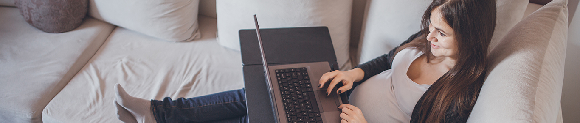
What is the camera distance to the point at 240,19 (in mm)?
1317

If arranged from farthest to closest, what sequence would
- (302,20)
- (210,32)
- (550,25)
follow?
1. (210,32)
2. (302,20)
3. (550,25)

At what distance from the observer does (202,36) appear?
61.3 inches

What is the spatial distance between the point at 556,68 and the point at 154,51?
1.40m

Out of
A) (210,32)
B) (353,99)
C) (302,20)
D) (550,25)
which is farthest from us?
(210,32)

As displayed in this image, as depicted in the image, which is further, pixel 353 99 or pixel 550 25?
pixel 353 99

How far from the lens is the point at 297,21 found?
1266mm

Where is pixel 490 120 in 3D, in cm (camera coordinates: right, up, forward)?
(39, -12, 63)

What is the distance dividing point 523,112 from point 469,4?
243mm

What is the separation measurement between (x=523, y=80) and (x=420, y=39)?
324 mm

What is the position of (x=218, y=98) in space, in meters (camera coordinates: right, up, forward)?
(-0.24, -0.13, 1.09)

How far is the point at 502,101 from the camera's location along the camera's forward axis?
2.15ft

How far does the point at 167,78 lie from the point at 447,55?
3.36 ft

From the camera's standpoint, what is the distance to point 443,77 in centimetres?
81

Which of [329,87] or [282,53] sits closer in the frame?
[329,87]

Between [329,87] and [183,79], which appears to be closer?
[329,87]

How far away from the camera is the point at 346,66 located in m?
1.39

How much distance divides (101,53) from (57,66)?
17 centimetres

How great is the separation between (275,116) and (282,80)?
0.12 m

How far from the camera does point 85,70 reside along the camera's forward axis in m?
1.31

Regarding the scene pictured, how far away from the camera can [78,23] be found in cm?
146

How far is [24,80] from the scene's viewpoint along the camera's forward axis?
120 centimetres

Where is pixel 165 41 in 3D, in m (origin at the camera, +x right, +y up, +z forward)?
(-0.58, 0.09, 1.50)
